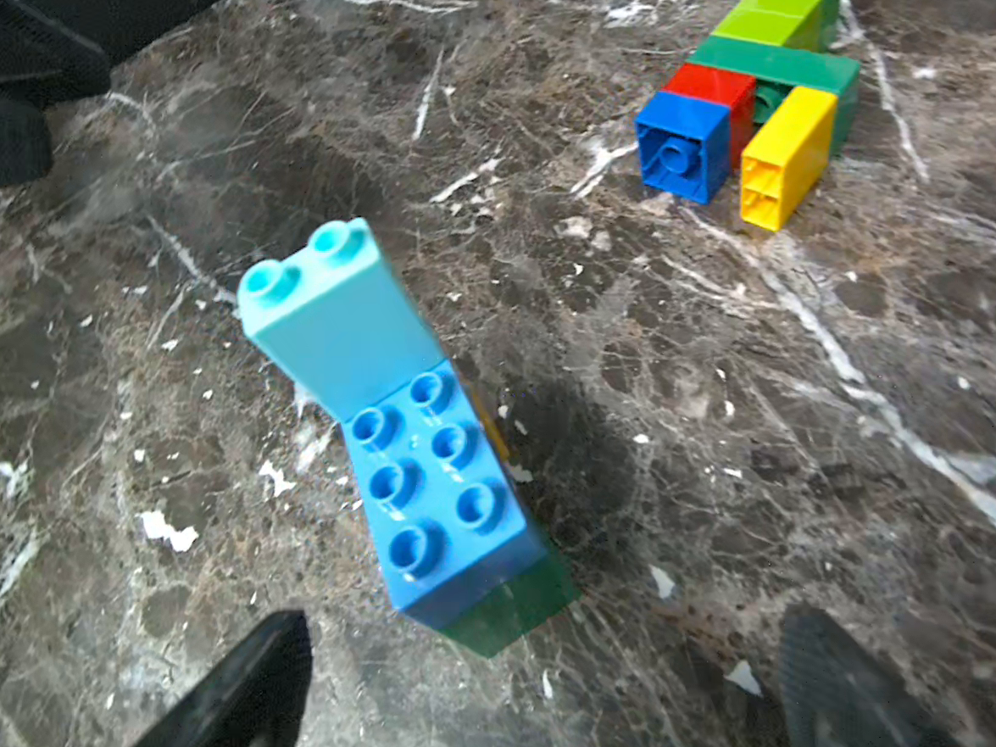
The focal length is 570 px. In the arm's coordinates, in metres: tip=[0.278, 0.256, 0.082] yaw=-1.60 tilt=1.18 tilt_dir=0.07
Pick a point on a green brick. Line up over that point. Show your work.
Green brick: at (537, 595)
Where the gripper would land: (595, 708)
Error right in the picture ≈ -0.011 m
Error up in the picture ≈ 0.021 m
Picture right, in the arm's axes = (cos(yaw), sin(yaw)) = (cos(-1.60), sin(-1.60)) = (-0.029, -1.000)
Picture up, in the arm's axes = (-sin(yaw), cos(yaw)) = (1.000, -0.029)
Move = error right × picture right + error up × picture up = -0.011 × (-0.029, -1.000) + 0.021 × (1.000, -0.029) = (0.021, 0.010) m
New position = tip + move = (0.278, 0.256) + (0.021, 0.010) = (0.299, 0.266) m
Length of the move = √(0.021² + 0.010²) = 0.023 m
Lined up before moving (within 0.02 m)? 0.023 ≥ 0.02, so no
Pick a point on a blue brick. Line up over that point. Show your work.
Blue brick: at (329, 312)
Where the gripper would land: (595, 708)
Error right in the picture ≈ -0.041 m
Error up in the picture ≈ 0.056 m
Picture right, in the arm's axes = (cos(yaw), sin(yaw)) = (cos(-1.60), sin(-1.60)) = (-0.029, -1.000)
Picture up, in the arm's axes = (-sin(yaw), cos(yaw)) = (1.000, -0.029)
Move = error right × picture right + error up × picture up = -0.041 × (-0.029, -1.000) + 0.056 × (1.000, -0.029) = (0.057, 0.039) m
New position = tip + move = (0.278, 0.256) + (0.057, 0.039) = (0.335, 0.295) m
Length of the move = √(0.057² + 0.039²) = 0.069 m
Lined up before moving (within 0.02 m)? 0.069 ≥ 0.02, so no
